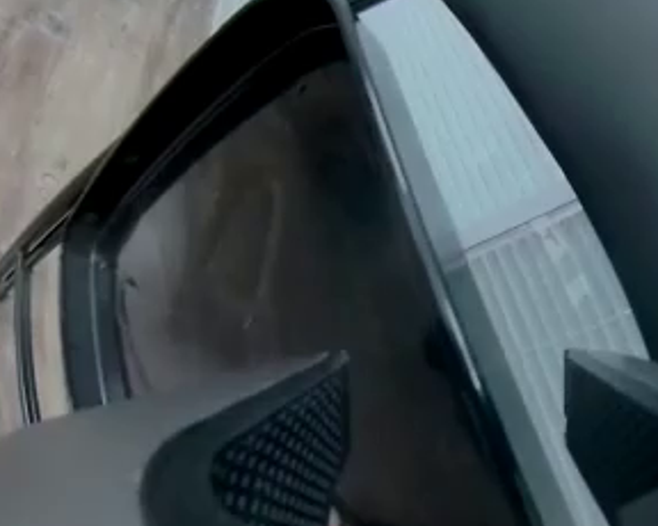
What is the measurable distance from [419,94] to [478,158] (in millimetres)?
178

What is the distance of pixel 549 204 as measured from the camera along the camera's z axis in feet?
1.172

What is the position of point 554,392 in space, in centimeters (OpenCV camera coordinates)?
(24.0, 16.1, 33.4)

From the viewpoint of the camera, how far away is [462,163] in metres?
0.452

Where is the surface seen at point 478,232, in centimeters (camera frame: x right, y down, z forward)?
(19.2, -3.7, 42.2)

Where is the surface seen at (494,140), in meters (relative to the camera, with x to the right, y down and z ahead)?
(0.224, -0.169, 0.419)

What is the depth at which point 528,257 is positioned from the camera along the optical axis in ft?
1.218

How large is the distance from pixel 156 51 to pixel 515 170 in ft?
3.502

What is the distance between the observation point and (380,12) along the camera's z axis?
2.069 feet

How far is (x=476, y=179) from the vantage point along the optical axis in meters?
0.434

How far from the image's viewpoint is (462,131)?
18.02 inches

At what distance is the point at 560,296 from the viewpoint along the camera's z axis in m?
0.340

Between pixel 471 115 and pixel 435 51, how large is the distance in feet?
0.556

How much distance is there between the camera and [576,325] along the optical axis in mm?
324

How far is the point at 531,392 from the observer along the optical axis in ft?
1.154
